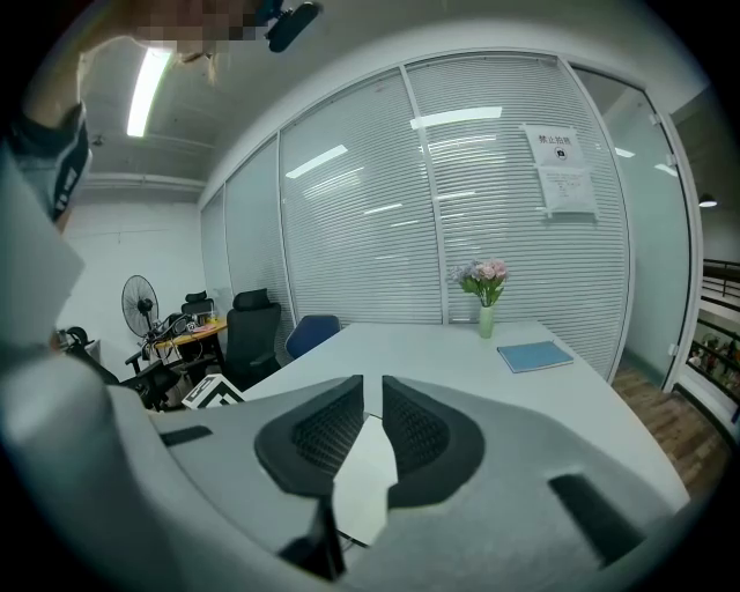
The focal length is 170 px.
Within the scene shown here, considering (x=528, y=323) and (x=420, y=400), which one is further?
(x=528, y=323)

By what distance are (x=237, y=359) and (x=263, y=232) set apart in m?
1.053

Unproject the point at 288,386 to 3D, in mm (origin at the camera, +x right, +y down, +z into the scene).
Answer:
(-258, 290, 458)

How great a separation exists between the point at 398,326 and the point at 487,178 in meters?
0.860

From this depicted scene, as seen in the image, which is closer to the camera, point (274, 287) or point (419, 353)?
point (419, 353)

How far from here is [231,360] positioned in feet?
3.529

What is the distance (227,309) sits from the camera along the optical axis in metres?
1.899

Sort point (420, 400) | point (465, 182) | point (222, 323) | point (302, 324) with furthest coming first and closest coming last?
point (222, 323), point (302, 324), point (465, 182), point (420, 400)

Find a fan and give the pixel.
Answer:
(138, 303)

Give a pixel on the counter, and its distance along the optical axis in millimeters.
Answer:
[464, 359], 504 millimeters

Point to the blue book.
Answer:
[534, 354]

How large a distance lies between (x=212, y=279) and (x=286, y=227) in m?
1.943

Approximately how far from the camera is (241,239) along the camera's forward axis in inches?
58.88

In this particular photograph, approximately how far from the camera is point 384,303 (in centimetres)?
97.1

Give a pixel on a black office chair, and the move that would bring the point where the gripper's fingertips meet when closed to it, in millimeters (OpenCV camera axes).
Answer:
[252, 328], offset (-943, 244, 1086)

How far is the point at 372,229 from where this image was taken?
92.5cm

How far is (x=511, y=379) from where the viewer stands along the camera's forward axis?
0.354 metres

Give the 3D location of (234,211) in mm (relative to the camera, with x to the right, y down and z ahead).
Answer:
(-1529, -879, 1509)

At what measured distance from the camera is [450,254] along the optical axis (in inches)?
30.98

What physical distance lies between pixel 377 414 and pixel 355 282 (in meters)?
0.768

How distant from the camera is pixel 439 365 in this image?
49.5 centimetres
